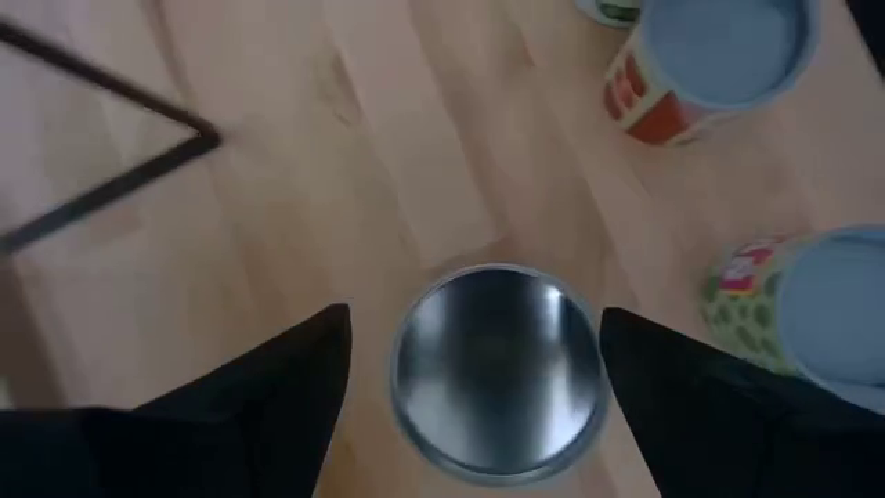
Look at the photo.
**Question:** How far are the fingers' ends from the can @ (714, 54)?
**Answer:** ~149 millimetres.

